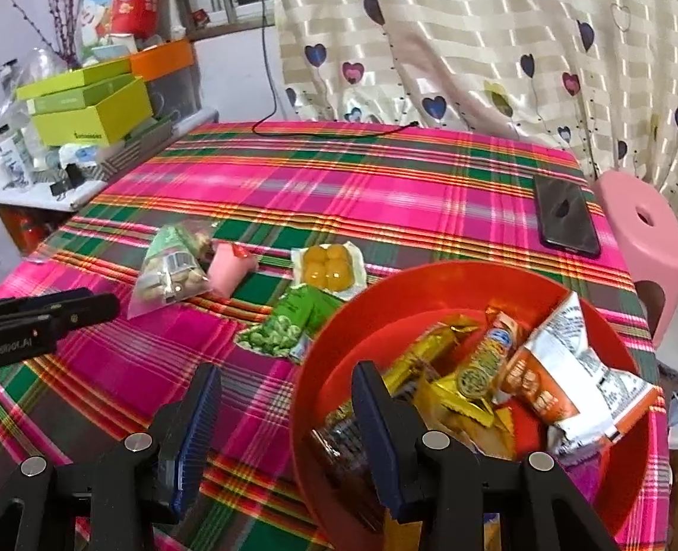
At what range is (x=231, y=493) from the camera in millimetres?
187

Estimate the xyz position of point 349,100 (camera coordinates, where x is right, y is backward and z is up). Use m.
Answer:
(0.030, -0.680, 0.353)

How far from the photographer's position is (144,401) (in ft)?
0.770

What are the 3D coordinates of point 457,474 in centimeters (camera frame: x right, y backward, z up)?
(2.7, -6.7, -4.2)

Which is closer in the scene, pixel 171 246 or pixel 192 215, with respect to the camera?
pixel 171 246

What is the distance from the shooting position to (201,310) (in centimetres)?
30.5

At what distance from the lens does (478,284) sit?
257 mm

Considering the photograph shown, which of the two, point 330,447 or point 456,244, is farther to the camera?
point 456,244

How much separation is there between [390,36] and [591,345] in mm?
624

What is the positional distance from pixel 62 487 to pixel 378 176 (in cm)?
46.5

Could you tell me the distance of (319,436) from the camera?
0.179 m

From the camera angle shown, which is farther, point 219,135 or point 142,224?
point 219,135

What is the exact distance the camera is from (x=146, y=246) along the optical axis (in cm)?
38.5

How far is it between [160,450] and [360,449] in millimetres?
128

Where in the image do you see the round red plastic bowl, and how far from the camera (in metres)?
(434, 288), 0.260 metres

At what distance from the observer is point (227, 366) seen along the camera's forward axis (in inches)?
10.25

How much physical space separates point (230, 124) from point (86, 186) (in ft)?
1.077

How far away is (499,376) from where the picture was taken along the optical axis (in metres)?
0.183
